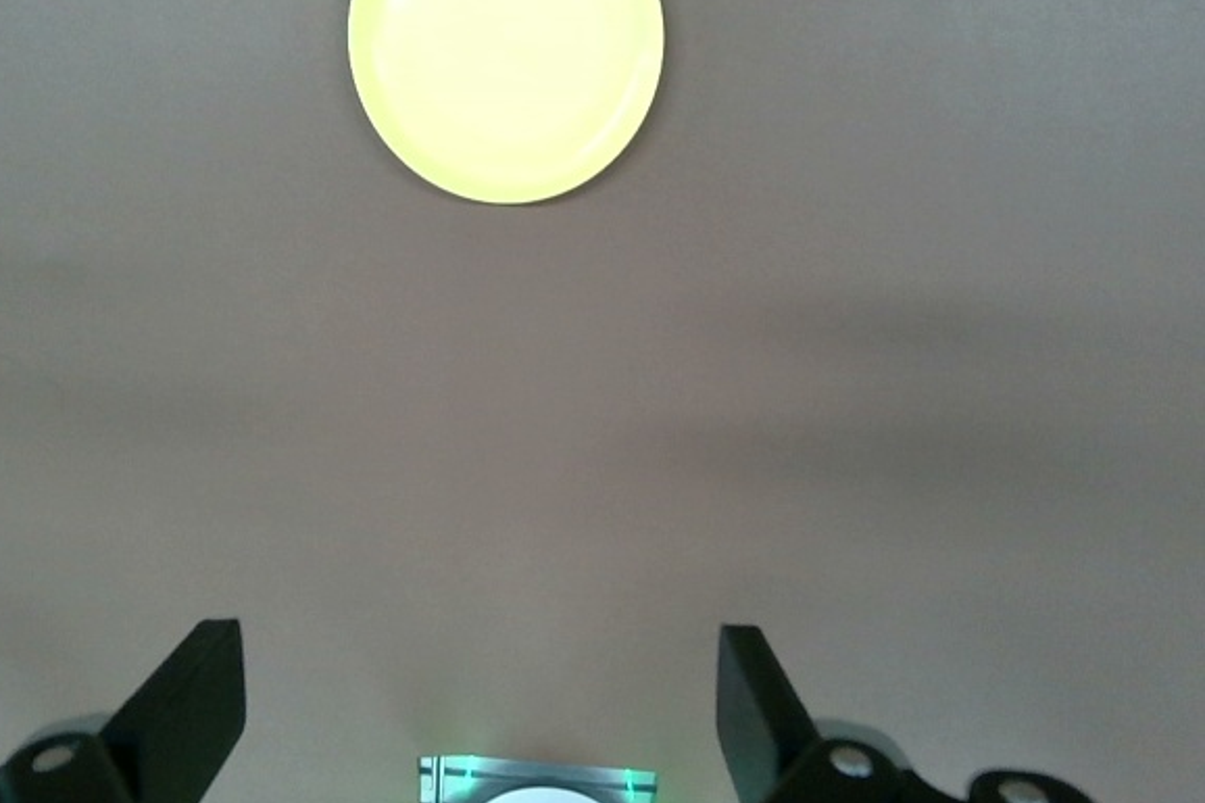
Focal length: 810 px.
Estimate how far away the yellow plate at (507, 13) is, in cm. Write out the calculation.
Physical size ≈ 18.5 cm
Edges: (349, 36), (661, 36)
Apparent size = 661 - 349 = 312 px
Distance from the camera = focal length * physical size / apparent size = 810 * 18.5 / 312 = 48.0 cm
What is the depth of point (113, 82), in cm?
50.5
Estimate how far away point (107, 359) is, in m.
0.56
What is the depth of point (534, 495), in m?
0.57
